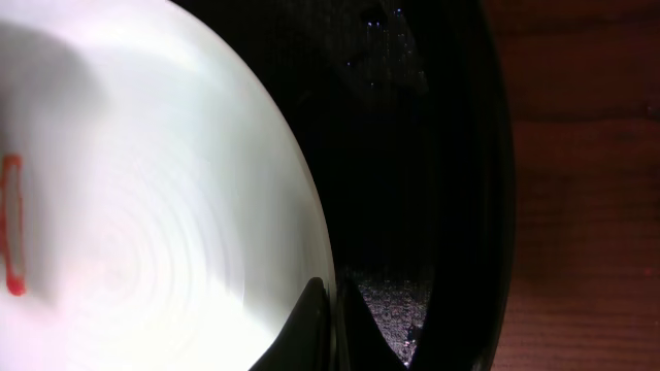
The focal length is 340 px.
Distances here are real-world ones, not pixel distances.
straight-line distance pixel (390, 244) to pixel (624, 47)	9.7 cm
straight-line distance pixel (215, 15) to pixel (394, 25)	6.7 cm
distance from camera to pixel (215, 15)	12.5 cm
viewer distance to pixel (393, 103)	11.5 cm
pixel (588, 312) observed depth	10.9 cm
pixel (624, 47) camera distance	10.5 cm
